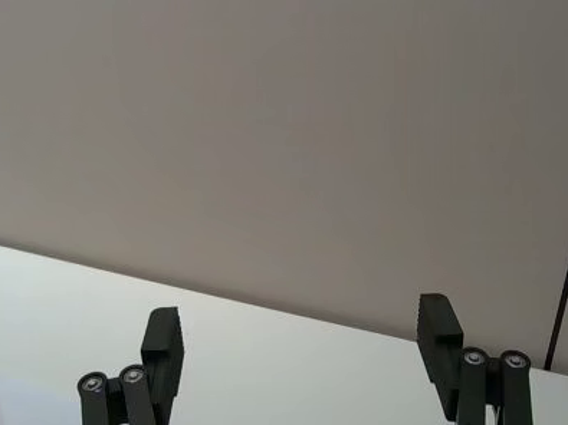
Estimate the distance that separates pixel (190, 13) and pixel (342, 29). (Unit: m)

Just about 0.115 meters.

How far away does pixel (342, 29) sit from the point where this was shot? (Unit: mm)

Its depth is about 376 millimeters.

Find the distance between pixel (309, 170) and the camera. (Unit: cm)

About 43.1 centimeters from the camera.

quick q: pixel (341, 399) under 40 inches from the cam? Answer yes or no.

Yes.

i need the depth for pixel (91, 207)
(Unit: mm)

It's about 520 millimeters away.

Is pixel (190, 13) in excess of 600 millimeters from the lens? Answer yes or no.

No.

